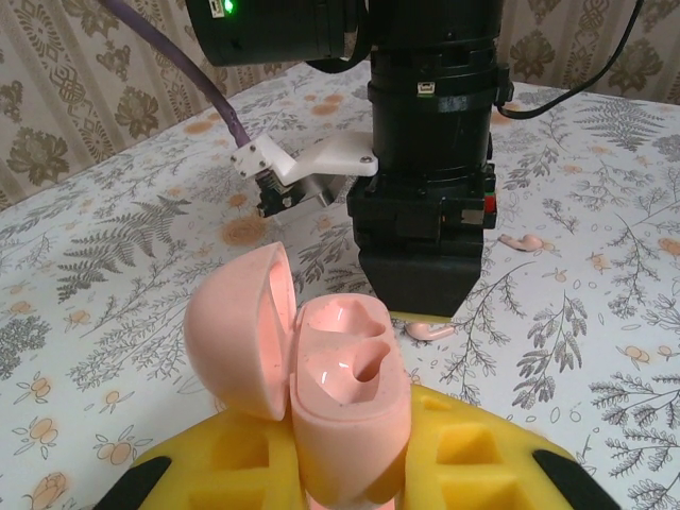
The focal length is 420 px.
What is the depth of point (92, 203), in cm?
45.7
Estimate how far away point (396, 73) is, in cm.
17.5
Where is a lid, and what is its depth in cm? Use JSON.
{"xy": [239, 318], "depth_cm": 6.2}
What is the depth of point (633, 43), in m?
0.568
